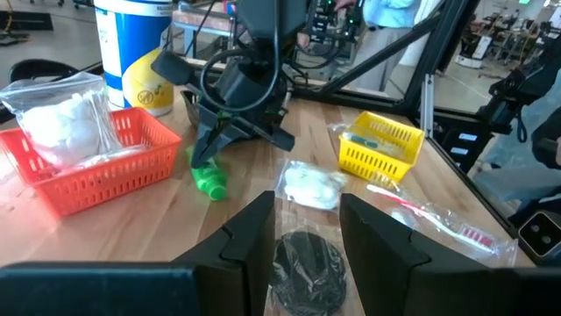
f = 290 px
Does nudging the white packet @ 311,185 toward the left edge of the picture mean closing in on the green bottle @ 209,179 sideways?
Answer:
yes
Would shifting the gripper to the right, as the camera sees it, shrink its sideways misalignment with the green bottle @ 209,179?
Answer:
no
